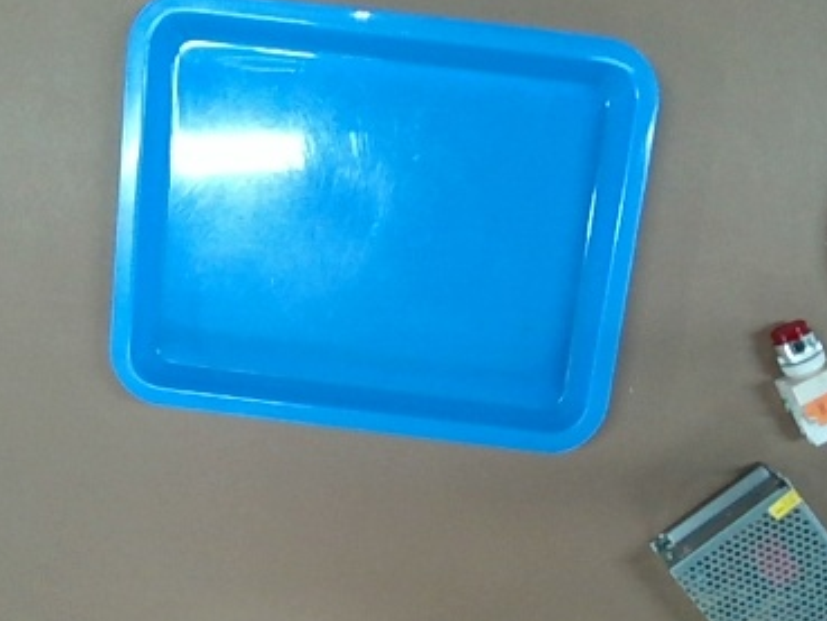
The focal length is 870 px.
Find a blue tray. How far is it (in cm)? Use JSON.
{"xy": [379, 209], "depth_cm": 58.4}
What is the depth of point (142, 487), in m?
0.628
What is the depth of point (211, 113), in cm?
57.4
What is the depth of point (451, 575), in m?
0.635
